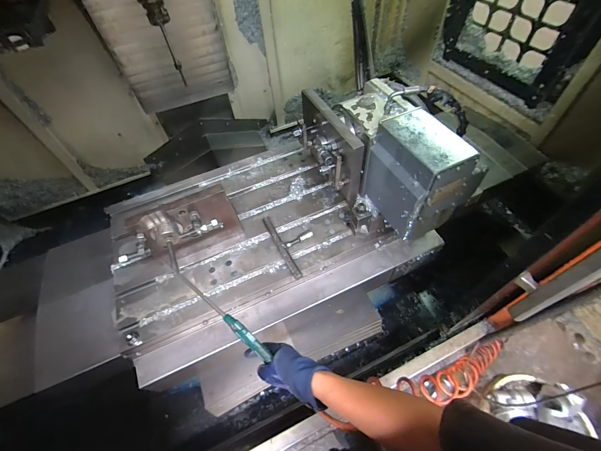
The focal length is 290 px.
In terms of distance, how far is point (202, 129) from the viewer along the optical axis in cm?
150.6

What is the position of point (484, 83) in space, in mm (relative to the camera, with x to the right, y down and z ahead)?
(786, -608, 1225)

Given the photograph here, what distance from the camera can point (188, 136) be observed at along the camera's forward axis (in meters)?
1.50

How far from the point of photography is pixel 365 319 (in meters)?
1.01

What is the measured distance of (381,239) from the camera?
88.5 centimetres

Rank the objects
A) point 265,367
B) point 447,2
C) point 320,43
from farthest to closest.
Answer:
point 320,43 → point 447,2 → point 265,367

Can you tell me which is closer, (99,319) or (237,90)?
(99,319)

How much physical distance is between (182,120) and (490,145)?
4.625ft

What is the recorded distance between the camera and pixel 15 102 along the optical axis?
1110 millimetres

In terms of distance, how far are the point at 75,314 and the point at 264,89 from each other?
1.28 metres

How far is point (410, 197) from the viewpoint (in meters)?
0.62

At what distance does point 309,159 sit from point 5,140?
1.29 meters

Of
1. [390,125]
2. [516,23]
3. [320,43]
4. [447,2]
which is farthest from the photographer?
[320,43]

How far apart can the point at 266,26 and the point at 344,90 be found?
622mm

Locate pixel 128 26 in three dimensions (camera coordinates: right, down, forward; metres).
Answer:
(-0.640, -0.736, 1.063)

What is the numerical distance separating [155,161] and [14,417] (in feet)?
3.73

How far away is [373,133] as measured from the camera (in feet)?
2.26

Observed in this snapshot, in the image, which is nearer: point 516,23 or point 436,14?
point 516,23

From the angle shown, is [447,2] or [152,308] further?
[447,2]

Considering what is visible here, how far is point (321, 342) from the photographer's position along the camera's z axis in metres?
0.94

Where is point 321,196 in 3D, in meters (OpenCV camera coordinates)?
(0.070, -0.097, 0.951)

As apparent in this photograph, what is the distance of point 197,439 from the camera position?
0.94 meters

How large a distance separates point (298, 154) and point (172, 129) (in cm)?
76.1
